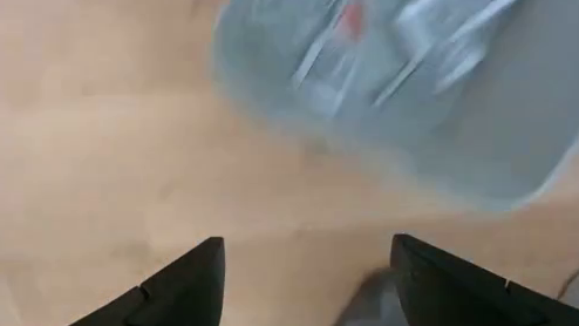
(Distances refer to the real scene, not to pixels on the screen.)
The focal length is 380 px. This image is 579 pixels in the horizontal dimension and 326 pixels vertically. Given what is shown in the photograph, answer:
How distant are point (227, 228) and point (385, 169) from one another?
0.327 ft

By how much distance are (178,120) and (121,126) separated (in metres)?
0.032

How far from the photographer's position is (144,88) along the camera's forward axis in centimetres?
19.9

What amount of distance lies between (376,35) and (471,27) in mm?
48

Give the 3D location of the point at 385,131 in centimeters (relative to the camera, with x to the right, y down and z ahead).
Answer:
(5.2, -1.7, 21.4)

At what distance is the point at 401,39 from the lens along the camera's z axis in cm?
20.0

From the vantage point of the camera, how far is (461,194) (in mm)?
153

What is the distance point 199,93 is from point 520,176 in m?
0.152

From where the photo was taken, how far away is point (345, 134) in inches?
8.41

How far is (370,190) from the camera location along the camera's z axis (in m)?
0.228

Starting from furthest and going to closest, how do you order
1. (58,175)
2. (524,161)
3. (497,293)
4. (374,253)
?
(374,253) > (58,175) > (524,161) > (497,293)

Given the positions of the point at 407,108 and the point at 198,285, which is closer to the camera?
the point at 198,285

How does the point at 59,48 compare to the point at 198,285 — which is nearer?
the point at 198,285

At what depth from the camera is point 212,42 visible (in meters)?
0.195

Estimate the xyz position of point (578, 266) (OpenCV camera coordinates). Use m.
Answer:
(0.192, 0.069, 0.257)

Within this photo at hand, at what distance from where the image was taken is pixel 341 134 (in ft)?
0.701

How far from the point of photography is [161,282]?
7.4cm

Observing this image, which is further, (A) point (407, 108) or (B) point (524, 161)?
(A) point (407, 108)

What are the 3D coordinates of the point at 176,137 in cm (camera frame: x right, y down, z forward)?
(-6.3, -1.4, 20.8)

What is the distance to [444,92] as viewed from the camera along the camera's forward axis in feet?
0.682

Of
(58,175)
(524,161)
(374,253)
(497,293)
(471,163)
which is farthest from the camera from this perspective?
(374,253)

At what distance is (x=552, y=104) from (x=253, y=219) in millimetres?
155
